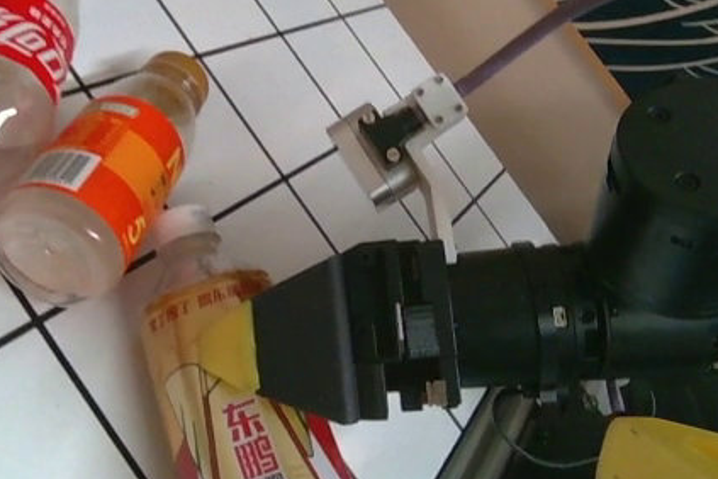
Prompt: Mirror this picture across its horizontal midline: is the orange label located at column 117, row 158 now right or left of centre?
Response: left

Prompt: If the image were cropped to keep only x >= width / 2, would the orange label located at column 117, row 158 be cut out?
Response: yes

